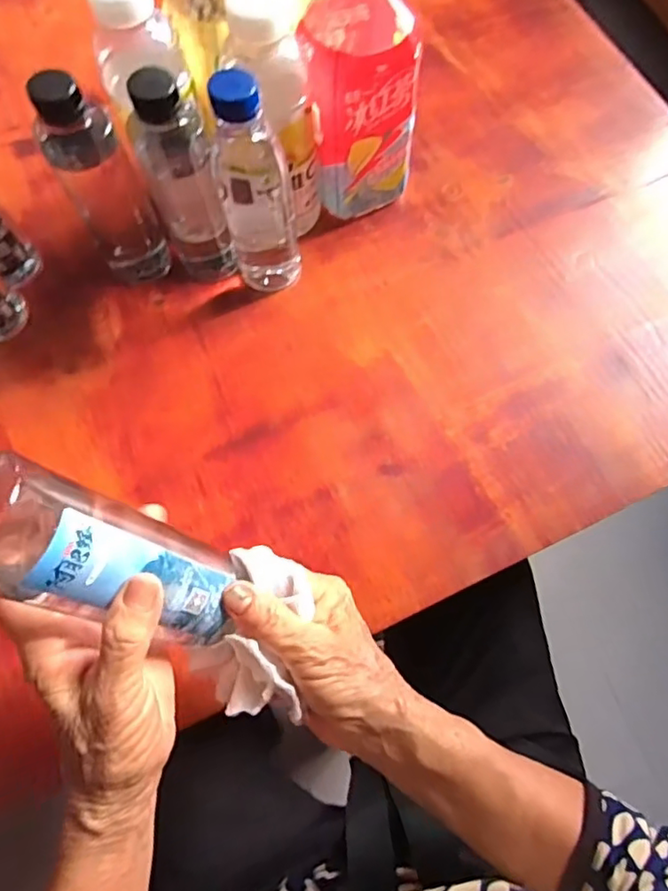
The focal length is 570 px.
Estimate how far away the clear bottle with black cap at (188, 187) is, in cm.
44.8
